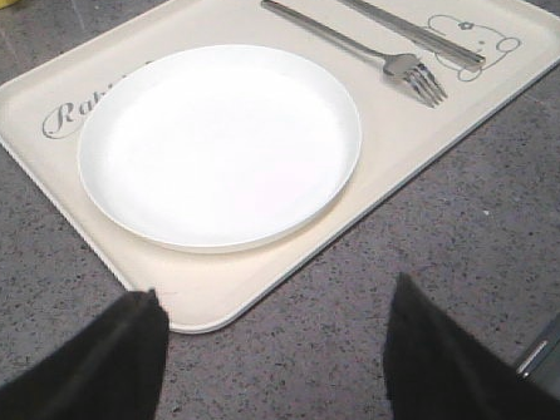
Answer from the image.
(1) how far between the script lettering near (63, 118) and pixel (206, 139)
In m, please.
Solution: about 0.111m
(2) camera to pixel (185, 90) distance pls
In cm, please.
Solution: about 44.7cm
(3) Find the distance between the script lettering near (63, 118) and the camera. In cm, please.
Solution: about 44.4cm
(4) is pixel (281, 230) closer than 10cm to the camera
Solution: no
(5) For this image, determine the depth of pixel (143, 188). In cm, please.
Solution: about 39.3cm
